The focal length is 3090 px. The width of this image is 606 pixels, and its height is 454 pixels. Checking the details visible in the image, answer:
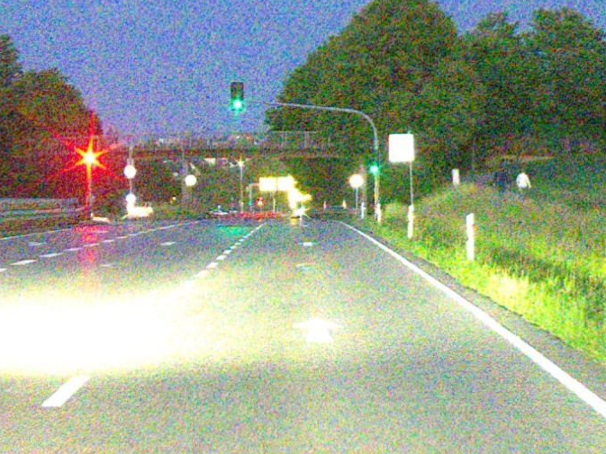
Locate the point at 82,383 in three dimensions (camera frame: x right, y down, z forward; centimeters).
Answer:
(-159, 112, 2227)

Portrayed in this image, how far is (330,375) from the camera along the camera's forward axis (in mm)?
23275

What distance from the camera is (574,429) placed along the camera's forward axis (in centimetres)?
1823

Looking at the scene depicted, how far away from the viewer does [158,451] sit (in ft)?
55.1

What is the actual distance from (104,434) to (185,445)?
815 millimetres

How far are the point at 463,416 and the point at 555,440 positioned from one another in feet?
6.02

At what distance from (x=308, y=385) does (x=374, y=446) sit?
5078 mm

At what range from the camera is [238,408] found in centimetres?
1972

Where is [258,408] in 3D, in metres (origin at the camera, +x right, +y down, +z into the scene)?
(-0.28, 1.16, 19.77)

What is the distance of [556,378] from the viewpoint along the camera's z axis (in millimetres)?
23065

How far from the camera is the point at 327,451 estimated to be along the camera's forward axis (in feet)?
55.5

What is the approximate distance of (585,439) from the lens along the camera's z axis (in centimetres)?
1776

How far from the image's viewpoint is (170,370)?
77.4 ft

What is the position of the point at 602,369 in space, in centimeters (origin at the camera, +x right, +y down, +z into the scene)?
(234, 111, 2409)

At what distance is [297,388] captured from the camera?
70.7 ft

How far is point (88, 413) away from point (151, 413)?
395 mm
